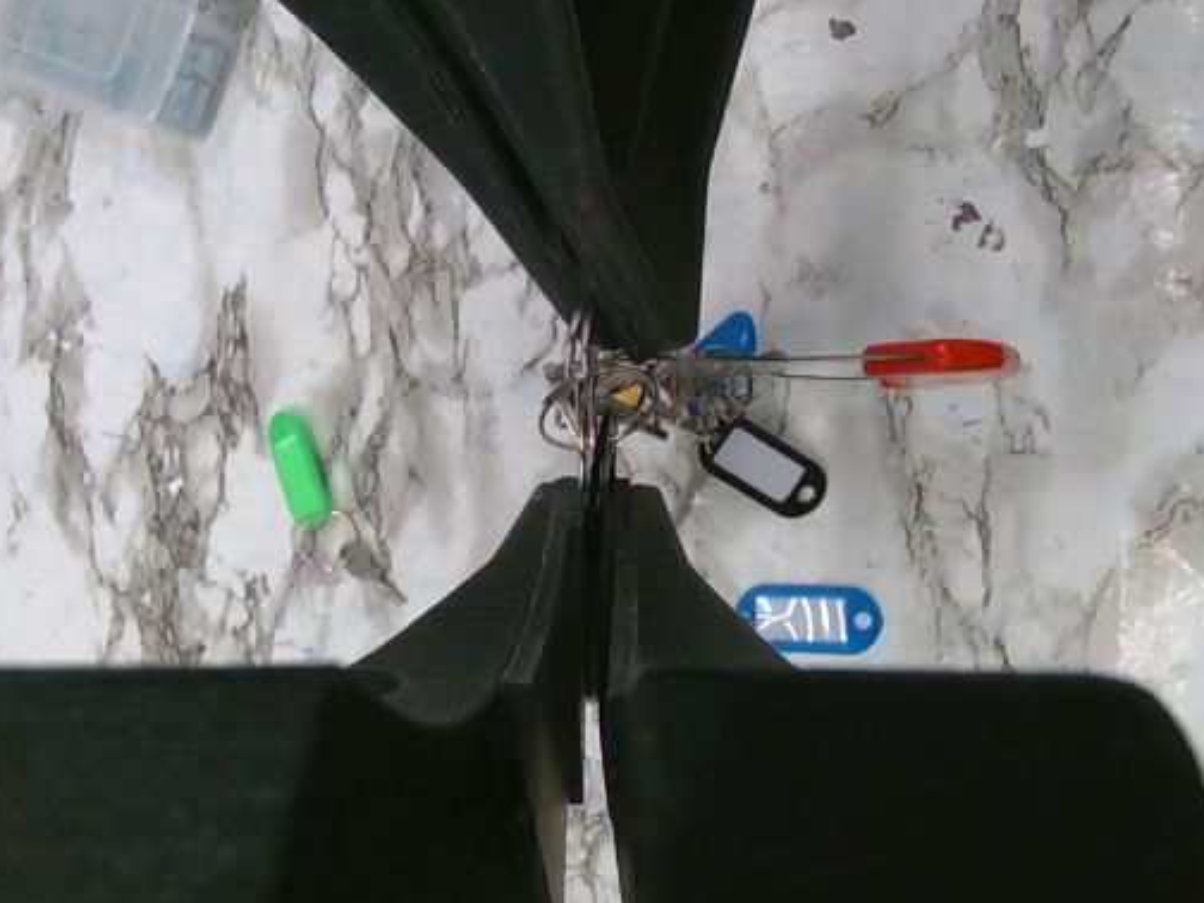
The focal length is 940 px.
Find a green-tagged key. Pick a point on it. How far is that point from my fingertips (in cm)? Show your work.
Where the fingertips would meet: at (603, 508), depth ≈ 14.9 cm
Green-tagged key: at (299, 474), depth ≈ 36.7 cm
Ahead = object depth - fingertip depth = 36.7 - 14.9 = 21.8 cm
Right of the fingertips ≈ -12.9 cm
Down from the fingertips ≈ 1.5 cm
Total distance = sqrt(ahead^2 + right^2 + down^2) = sqrt(21.8^2 + (-12.9)^2 + 1.5^2) = 25.4 cm
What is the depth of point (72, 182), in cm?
41.5
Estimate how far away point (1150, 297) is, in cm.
29.4
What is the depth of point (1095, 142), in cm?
30.0
